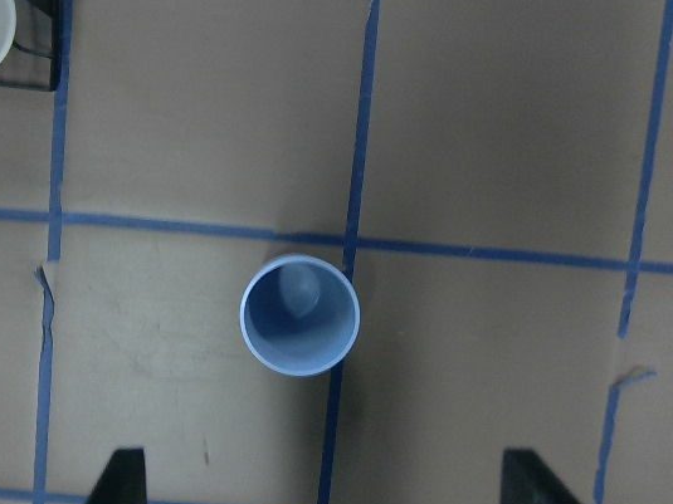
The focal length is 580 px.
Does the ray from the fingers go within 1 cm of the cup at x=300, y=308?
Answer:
no
